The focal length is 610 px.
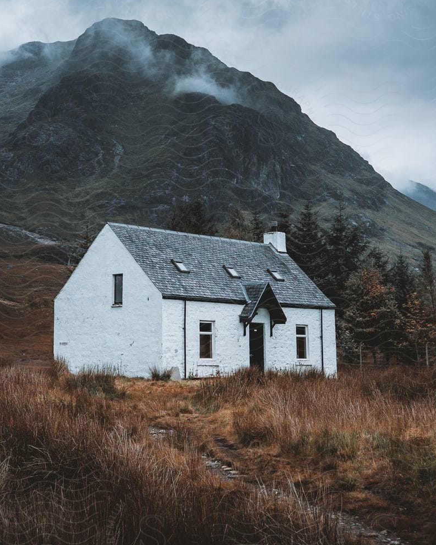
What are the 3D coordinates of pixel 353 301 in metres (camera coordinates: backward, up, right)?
(-40.86, -1.84, 8.90)

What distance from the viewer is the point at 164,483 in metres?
5.40

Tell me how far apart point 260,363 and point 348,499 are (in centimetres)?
2132

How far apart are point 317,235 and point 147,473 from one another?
41.8 m

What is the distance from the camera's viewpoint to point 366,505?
716cm

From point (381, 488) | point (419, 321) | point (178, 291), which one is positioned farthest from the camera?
point (419, 321)

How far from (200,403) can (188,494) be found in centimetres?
941

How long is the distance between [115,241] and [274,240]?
1202 cm

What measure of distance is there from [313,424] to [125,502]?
5405 millimetres

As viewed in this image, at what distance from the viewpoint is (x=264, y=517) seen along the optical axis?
5.03 metres

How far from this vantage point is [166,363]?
78.9ft

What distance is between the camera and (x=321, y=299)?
32089 millimetres

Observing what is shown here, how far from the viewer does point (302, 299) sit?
3088cm

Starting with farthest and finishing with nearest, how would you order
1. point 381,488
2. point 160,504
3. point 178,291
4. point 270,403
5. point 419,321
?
point 419,321 > point 178,291 > point 270,403 > point 381,488 > point 160,504

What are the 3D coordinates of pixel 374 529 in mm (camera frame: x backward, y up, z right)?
(-6410, -2483, 1529)

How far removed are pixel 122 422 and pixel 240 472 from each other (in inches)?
73.6

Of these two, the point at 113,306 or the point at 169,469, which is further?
the point at 113,306

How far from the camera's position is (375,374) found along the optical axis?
18869 millimetres

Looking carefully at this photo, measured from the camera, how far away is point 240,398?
14.0 metres

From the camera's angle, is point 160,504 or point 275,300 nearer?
point 160,504

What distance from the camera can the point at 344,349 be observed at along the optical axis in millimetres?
40251

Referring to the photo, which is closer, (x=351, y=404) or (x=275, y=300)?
(x=351, y=404)

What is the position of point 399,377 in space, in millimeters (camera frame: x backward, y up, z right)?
(-16551, -2692, 4726)
